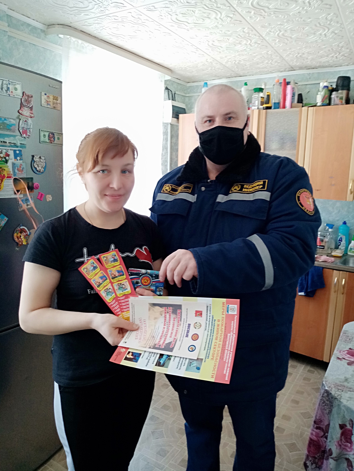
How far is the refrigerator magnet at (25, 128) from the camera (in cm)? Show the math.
Endpoints: (26, 117), (24, 137)
Real size: about 8.8 cm
Size in pixels = sqrt((26 - 24)^2 + (137 - 117)^2) = 20 px
Focal length: about 350 px
Depth = focal length * real size / size in pixels = 350 * 8.8 / 20 = 154.0 cm
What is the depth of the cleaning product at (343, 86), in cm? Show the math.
Endpoints: (347, 76), (345, 104)
Real size: about 23.2 cm
Size in pixels = sqrt((347 - 345)^2 + (104 - 76)^2) = 28 px
Depth = focal length * real size / size in pixels = 350 * 23.2 / 28 = 290.0 cm
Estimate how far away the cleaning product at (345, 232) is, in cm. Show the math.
Endpoints: (345, 221), (344, 253)
Real size: about 28.4 cm
Size in pixels = sqrt((345 - 344)^2 + (253 - 221)^2) = 32 px
Depth = focal length * real size / size in pixels = 350 * 28.4 / 32 = 310.6 cm
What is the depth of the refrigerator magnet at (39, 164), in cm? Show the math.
Endpoints: (38, 154), (38, 174)
Real size: about 8.9 cm
Size in pixels = 174 - 154 = 20 px
Depth = focal length * real size / size in pixels = 350 * 8.9 / 20 = 155.8 cm
